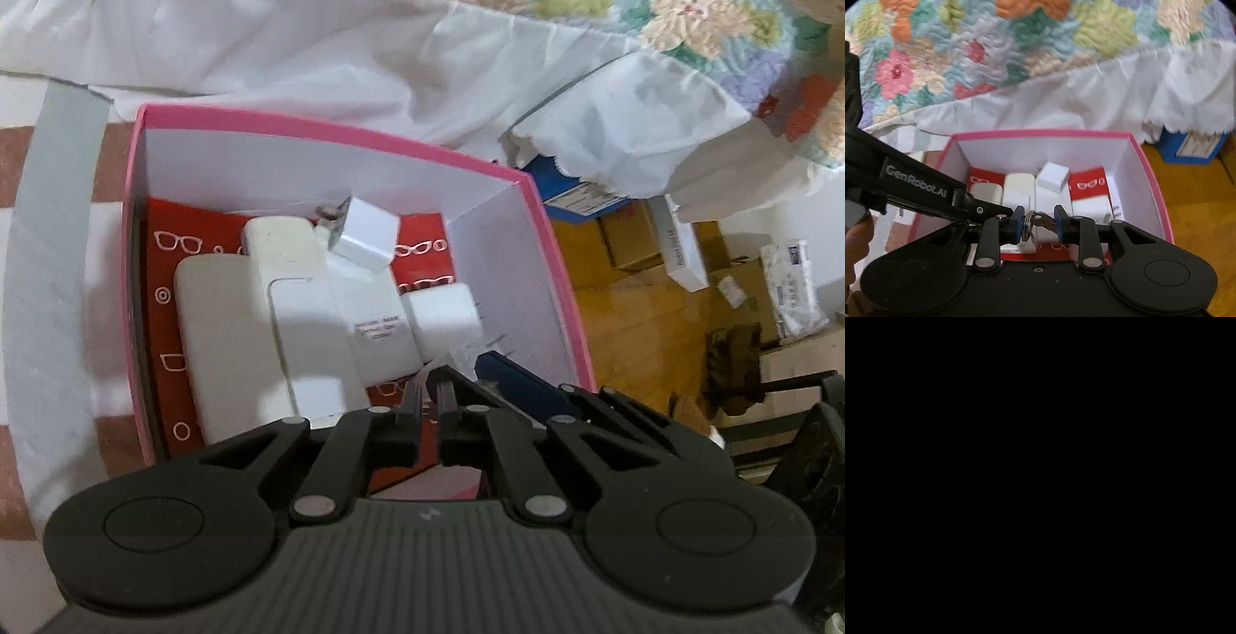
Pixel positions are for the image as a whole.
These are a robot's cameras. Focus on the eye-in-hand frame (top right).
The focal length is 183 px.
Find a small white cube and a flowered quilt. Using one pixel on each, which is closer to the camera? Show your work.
Small white cube: pixel (1053, 177), depth ~ 28.0 cm
Flowered quilt: pixel (992, 49), depth ~ 24.5 cm
Compare the depths: 24.5 < 28.0
Closer: flowered quilt
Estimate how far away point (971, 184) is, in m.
0.291
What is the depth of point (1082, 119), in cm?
35.4
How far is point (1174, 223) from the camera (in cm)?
25.4
